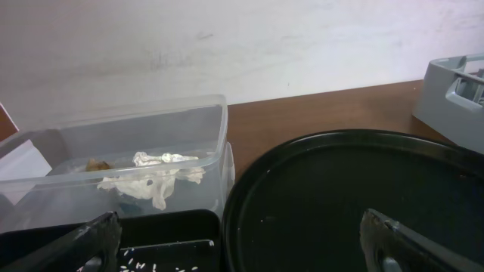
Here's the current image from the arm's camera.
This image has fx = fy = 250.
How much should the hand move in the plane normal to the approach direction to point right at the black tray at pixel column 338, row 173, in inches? 5.5 to the right, then 5.2 down
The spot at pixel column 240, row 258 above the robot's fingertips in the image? no
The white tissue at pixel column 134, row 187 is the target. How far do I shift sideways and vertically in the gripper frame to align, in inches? 4.5 to the left, then 3.7 down
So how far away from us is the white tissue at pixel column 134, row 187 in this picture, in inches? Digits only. 10.4
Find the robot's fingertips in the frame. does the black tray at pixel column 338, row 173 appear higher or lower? higher
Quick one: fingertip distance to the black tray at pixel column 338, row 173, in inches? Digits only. 11.8
